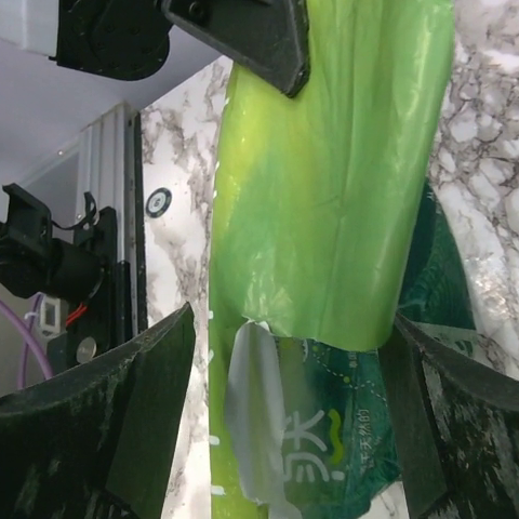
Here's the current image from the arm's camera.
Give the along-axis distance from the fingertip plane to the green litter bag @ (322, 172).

0.023m

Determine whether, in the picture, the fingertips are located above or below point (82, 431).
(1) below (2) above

2

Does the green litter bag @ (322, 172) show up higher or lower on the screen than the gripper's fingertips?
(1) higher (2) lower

1

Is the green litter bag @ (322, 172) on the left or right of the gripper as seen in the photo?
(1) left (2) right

2

